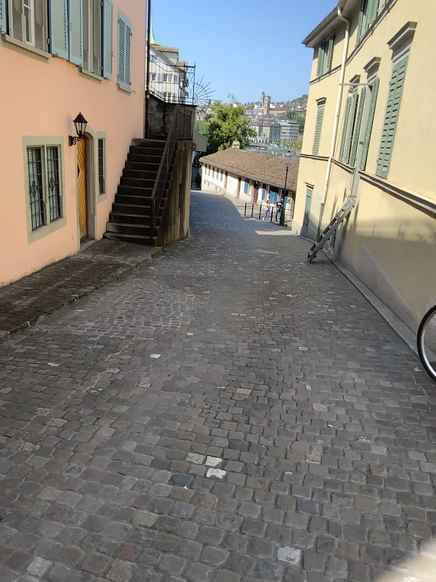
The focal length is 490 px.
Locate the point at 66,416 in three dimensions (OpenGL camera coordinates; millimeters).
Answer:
(-938, -775, -2975)

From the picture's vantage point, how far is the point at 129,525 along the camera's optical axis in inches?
81.8

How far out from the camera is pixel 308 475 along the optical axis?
2492 millimetres

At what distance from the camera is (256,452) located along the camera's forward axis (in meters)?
2.68

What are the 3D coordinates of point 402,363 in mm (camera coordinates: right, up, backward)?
(1515, -616, -4020)

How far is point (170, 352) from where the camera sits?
13.5 feet

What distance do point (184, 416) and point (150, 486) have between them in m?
0.73

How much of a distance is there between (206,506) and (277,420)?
3.09 feet

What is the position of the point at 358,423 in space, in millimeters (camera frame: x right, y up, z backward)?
(876, -836, -3043)

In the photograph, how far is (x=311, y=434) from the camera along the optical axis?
2891 millimetres

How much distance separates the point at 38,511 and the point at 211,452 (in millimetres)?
917

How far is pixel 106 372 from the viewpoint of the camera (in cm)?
367

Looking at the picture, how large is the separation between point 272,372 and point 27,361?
6.29 ft

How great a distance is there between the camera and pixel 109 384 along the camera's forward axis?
3469 millimetres

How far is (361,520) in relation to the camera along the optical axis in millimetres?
2182

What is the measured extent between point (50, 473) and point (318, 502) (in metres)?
1.31

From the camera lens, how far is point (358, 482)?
245 centimetres
